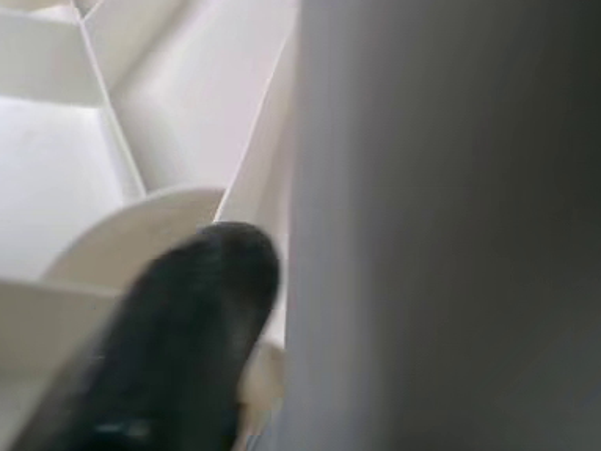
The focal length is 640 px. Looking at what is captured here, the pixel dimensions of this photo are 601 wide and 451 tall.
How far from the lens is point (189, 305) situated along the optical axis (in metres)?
0.072

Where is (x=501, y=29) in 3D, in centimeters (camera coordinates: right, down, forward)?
(1.3, -1.3, 3.9)

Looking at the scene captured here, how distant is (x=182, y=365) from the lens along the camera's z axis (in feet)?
0.217

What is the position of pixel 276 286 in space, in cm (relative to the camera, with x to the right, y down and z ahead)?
(-0.3, 0.8, 8.8)

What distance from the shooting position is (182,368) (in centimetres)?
6.6

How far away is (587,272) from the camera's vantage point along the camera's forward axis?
0.172ft

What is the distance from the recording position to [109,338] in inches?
2.64

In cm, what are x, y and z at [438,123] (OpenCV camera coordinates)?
(1.0, -0.7, 4.4)

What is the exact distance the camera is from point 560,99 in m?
0.043

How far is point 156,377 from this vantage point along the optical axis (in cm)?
6.4

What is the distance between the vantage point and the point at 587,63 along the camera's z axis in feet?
0.136

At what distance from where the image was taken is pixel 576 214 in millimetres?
49

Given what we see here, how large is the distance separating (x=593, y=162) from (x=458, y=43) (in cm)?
1.4
